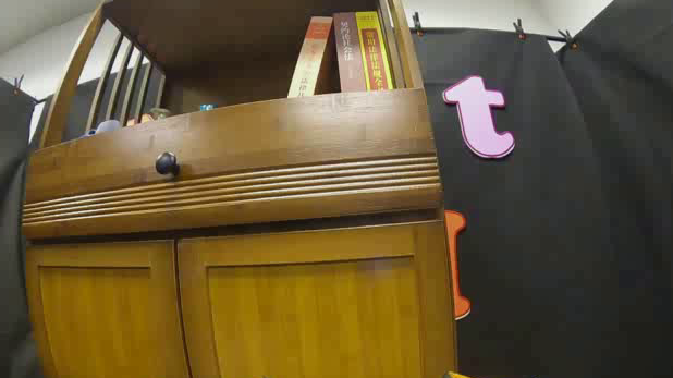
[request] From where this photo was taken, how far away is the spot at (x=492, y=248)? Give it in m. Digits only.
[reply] 0.786
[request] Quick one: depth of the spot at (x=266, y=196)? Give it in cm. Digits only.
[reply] 33.5
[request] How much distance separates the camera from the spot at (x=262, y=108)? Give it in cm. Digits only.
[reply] 37.4
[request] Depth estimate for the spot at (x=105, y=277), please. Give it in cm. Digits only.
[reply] 32.8
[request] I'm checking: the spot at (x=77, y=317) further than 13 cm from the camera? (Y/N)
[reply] Y
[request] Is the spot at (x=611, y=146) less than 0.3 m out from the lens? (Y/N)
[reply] N
